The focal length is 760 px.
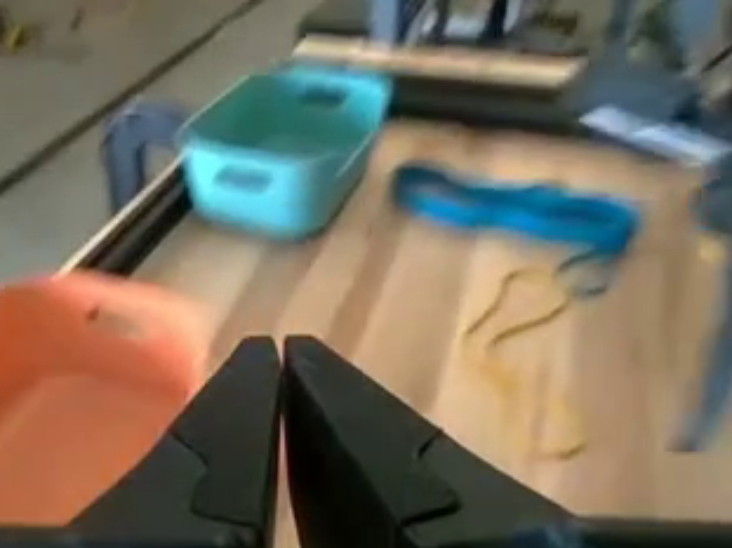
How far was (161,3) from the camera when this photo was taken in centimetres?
407.4

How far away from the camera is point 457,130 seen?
624mm

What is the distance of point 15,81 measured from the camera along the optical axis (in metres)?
3.034

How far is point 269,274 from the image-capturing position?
0.445 metres

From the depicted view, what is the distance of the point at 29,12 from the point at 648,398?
4.215m

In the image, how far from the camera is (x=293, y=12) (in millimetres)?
3947

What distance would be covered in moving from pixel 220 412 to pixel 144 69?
338.0 cm

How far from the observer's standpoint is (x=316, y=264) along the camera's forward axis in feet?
1.494

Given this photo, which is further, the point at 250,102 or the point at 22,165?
the point at 22,165

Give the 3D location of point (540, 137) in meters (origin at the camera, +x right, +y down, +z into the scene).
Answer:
(0.130, -0.106, 0.620)

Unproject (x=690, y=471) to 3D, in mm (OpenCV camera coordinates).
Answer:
(130, 80, 346)

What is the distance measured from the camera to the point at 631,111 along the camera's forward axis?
0.240m

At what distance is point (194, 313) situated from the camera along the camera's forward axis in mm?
310

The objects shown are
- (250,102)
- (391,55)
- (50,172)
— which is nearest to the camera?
(250,102)

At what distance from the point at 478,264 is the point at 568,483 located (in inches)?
6.33

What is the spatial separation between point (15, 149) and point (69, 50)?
1.089 m

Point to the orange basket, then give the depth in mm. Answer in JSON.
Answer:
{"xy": [24, 426], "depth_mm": 323}

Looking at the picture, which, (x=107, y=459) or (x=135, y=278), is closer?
(x=107, y=459)
